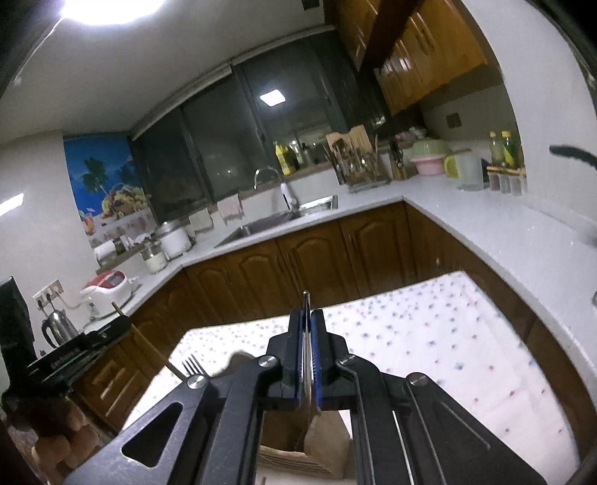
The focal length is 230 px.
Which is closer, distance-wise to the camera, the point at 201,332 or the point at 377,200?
the point at 201,332

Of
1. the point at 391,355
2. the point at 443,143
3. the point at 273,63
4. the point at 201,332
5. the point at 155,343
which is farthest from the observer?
the point at 273,63

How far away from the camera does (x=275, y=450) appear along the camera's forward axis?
152 mm

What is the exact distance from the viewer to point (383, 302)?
47.3 cm

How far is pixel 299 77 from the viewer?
147.0 centimetres

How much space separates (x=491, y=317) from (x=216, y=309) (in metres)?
1.572

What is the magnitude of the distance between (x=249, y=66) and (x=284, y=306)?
1.996 meters

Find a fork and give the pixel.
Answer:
[194,365]

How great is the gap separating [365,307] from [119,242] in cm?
190.3

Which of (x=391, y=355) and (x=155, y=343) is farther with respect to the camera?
(x=155, y=343)

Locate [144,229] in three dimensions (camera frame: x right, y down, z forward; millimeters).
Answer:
(-1557, -258, 1844)

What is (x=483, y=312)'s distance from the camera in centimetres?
31.1

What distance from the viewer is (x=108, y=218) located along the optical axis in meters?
1.433

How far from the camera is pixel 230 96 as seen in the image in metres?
1.583

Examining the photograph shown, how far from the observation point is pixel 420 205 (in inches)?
32.05

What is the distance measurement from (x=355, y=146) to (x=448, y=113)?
2.276 ft

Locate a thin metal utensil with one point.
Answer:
(306, 299)

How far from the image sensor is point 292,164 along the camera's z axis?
5.317 ft

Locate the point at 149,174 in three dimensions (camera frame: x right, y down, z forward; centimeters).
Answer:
(-163.2, -86.3, 192.0)
